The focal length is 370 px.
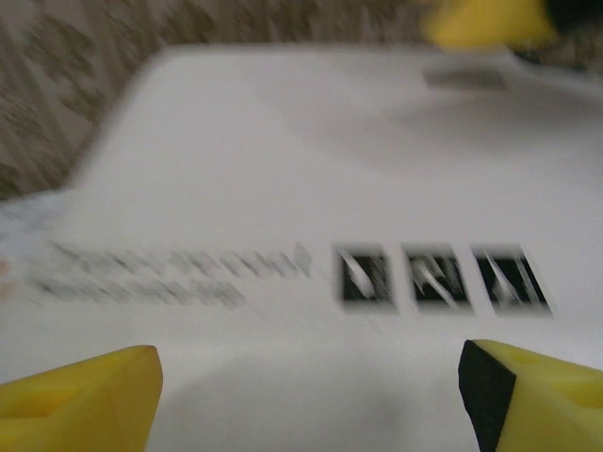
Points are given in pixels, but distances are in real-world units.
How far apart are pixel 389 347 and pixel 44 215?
48.2 cm

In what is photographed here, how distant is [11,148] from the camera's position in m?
0.445

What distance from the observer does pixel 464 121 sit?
20.8 centimetres

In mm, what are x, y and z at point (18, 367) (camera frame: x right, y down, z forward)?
(-92, 45, 116)

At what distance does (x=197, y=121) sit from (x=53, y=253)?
0.332 feet

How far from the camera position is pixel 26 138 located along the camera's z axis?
1.461 ft

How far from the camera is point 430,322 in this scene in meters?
0.128

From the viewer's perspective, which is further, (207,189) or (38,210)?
(38,210)

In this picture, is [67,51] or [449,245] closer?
[449,245]

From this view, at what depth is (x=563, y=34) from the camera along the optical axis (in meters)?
0.200

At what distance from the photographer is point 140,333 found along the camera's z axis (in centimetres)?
12.4

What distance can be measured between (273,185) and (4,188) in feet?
1.589

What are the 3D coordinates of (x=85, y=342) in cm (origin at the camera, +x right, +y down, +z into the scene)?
(-7.4, 3.9, 12.2)

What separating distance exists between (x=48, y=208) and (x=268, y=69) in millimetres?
374

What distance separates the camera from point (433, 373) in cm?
11.7

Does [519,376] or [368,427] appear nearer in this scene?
[519,376]

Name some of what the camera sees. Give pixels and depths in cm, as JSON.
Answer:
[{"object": "luggage", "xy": [311, 152], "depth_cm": 18.8}]

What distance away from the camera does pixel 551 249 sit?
149 millimetres
